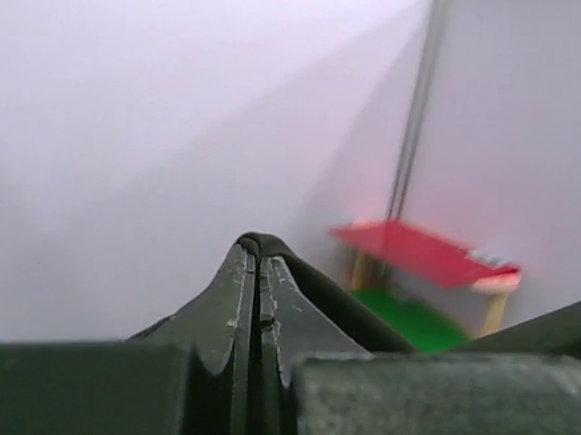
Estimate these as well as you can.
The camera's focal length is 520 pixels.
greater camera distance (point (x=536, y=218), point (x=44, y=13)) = Point (x=536, y=218)
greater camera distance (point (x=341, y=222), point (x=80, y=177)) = Point (x=341, y=222)
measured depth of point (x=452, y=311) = 1.108 metres
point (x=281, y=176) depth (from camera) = 1.100 metres
